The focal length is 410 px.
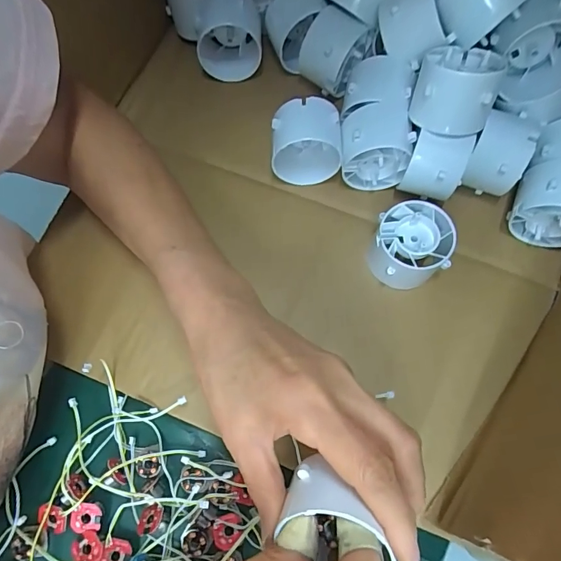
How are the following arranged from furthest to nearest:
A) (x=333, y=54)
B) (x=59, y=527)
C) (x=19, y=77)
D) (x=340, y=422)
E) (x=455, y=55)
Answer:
(x=333, y=54)
(x=455, y=55)
(x=59, y=527)
(x=19, y=77)
(x=340, y=422)

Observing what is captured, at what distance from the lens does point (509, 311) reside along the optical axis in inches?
11.33

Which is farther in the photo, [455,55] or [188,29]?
[188,29]

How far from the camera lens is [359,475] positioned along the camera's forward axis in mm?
150

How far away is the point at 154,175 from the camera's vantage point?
0.257 meters

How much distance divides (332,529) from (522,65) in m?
0.323

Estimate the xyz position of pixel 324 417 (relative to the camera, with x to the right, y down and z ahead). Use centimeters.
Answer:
(1.7, 5.5, 15.8)

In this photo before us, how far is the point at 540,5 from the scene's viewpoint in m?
0.290

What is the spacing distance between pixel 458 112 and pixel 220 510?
0.953ft

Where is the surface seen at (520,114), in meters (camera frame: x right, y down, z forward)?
(0.156, -0.105, 0.296)

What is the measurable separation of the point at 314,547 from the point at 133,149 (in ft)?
0.785

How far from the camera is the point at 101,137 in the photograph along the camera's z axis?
26.1 cm

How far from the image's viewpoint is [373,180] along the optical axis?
31.7 cm

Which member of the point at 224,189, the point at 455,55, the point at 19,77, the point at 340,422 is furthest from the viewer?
the point at 224,189

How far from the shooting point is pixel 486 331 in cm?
28.1

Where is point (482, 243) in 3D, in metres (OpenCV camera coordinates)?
(0.143, -0.024, 0.309)

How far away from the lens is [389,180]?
0.317m

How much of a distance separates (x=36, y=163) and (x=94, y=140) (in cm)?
5.6

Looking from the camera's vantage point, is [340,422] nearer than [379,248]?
Yes

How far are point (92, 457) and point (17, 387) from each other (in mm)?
78

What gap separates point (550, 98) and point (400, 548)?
297 millimetres

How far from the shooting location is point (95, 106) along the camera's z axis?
275 mm
